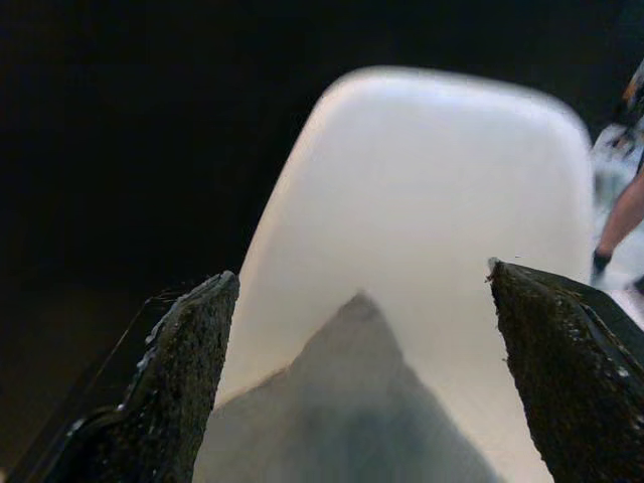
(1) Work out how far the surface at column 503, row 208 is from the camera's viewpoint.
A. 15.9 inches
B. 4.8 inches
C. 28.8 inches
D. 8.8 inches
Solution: A
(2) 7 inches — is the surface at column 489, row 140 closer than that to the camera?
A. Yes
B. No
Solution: B
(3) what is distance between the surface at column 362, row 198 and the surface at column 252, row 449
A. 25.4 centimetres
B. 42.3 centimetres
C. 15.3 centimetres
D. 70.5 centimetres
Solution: A
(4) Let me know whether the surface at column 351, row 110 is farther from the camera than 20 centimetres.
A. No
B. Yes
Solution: B
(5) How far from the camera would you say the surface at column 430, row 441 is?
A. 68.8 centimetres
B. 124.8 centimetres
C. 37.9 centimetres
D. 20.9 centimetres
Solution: C
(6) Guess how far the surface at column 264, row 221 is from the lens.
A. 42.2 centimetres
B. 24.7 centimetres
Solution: A
